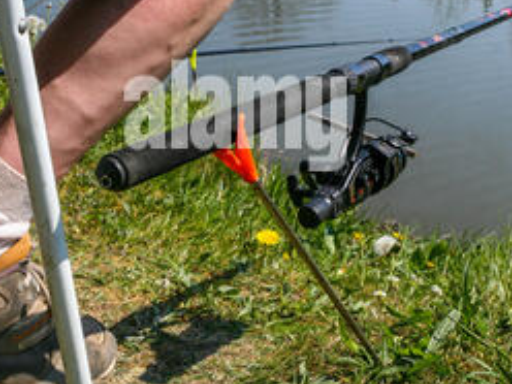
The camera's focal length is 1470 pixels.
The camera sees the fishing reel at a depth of 1.56 metres.
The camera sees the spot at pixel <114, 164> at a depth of 1.18 metres.
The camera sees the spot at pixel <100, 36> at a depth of 1.28 metres.
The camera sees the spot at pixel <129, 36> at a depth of 1.29 metres.
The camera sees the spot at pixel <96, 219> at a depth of 1.95 metres.
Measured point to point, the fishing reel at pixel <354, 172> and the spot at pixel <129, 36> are 0.37 metres apart.
